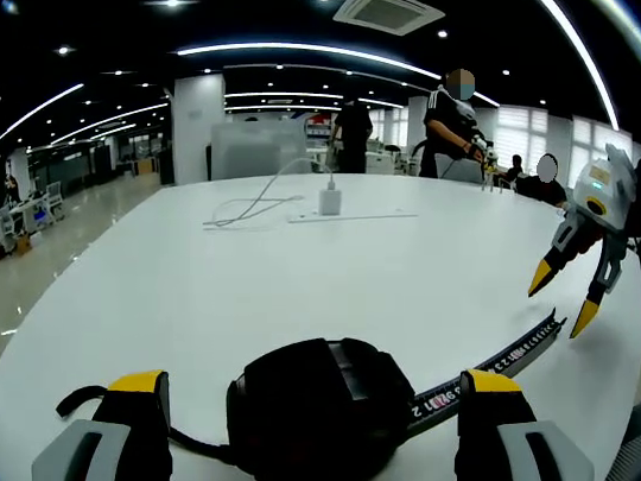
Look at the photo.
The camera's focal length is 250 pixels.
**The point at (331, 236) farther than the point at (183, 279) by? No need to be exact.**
Around 138 millimeters.

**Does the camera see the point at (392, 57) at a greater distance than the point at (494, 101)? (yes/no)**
No.

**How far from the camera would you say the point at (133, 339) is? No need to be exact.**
Around 178 millimeters.

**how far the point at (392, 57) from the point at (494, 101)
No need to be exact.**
Around 2550 millimeters.

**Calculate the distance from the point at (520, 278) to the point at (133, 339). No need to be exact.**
Around 510 millimeters.

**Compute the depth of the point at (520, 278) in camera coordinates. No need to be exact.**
Around 299 millimeters.

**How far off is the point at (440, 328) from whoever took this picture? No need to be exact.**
Around 216 millimeters.

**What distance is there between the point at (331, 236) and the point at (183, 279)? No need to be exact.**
Around 242 millimeters.

